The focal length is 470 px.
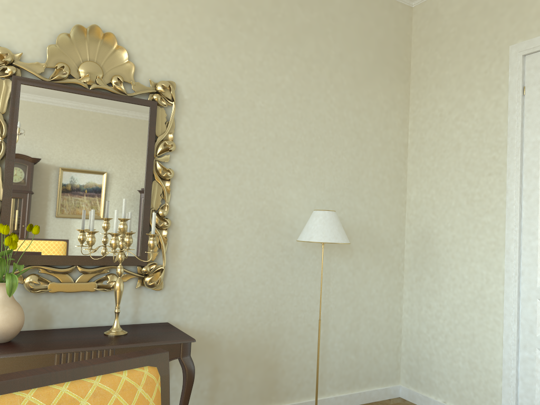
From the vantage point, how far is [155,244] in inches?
104

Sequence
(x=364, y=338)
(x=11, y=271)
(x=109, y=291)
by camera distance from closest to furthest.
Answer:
(x=11, y=271) → (x=109, y=291) → (x=364, y=338)

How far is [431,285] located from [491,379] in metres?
0.82

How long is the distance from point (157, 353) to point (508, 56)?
133 inches

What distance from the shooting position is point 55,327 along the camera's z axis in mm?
2713

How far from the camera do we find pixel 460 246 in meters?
3.67

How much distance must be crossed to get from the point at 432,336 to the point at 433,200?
3.68 feet

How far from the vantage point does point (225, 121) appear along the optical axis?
10.8 ft

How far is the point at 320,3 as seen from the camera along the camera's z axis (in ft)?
12.3

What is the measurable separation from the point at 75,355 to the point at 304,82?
249cm

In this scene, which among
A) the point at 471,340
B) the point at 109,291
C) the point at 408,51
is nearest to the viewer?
the point at 109,291

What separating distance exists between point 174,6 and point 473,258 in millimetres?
2827

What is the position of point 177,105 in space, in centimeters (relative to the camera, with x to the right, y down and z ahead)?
(-61, -65, 312)

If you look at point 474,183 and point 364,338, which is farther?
point 364,338

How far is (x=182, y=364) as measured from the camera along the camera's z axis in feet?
8.37

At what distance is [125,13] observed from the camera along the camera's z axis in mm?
2961

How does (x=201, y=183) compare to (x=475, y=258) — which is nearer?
(x=201, y=183)

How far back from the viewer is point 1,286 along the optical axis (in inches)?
91.2

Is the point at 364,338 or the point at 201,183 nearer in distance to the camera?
the point at 201,183

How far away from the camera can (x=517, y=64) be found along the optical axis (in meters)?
3.35

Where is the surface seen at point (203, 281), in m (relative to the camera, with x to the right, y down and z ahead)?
(-0.45, 0.54, 3.19)

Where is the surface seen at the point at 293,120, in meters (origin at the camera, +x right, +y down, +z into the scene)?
(0.18, -0.63, 3.59)

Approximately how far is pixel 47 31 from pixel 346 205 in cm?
245
